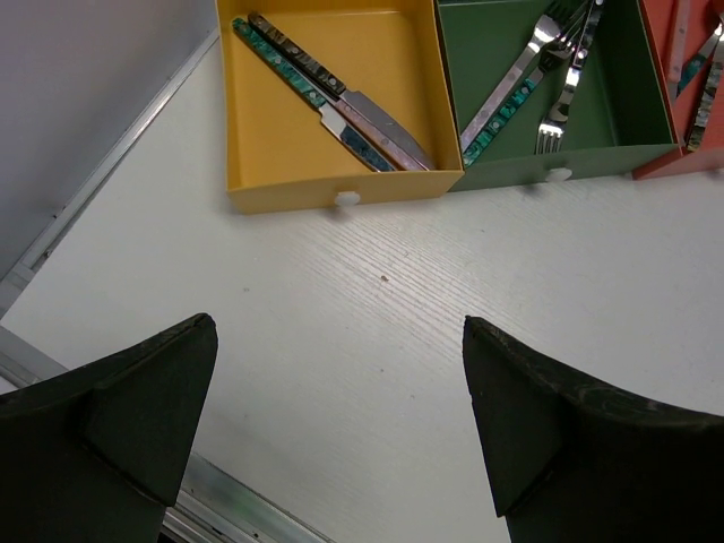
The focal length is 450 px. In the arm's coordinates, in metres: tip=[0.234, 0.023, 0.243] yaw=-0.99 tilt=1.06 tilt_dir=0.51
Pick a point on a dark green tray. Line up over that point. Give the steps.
Dark green tray: at (619, 130)
Going straight down, the gripper lands at: (316, 342)
Gap right in the image ≈ 0.287 m
Gap up in the image ≈ 0.200 m
Image right, in the arm's axes = (cos(yaw), sin(yaw)) = (cos(-0.99), sin(-0.99)) = (0.549, -0.836)
Image up, in the arm's axes = (-sin(yaw), cos(yaw)) = (0.836, 0.549)
Move = gap right * image right + gap up * image up = 0.287 * (0.549, -0.836) + 0.200 * (0.836, 0.549) = (0.325, -0.130) m
New position = tip + move = (0.234, 0.023) + (0.325, -0.130) = (0.559, -0.107) m
Distance to move = sqrt(0.325^2 + (-0.130)^2) = 0.350 m
Lined up before moving (within 0.02 m)? 0.350 >= 0.02, so no
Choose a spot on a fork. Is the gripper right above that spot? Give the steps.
Fork: at (551, 130)
Going straight down, the gripper lands at: (316, 342)
Gap right in the image ≈ 0.218 m
Gap up in the image ≈ 0.197 m
Image right, in the arm's axes = (cos(yaw), sin(yaw)) = (cos(-0.99), sin(-0.99)) = (0.549, -0.836)
Image up, in the arm's axes = (-sin(yaw), cos(yaw)) = (0.836, 0.549)
Move = gap right * image right + gap up * image up = 0.218 * (0.549, -0.836) + 0.197 * (0.836, 0.549) = (0.284, -0.074) m
New position = tip + move = (0.234, 0.023) + (0.284, -0.074) = (0.518, -0.051) m
Distance to move = sqrt(0.284^2 + (-0.074)^2) = 0.293 m
Lined up (within 0.02 m)? 0.293 >= 0.02, so no
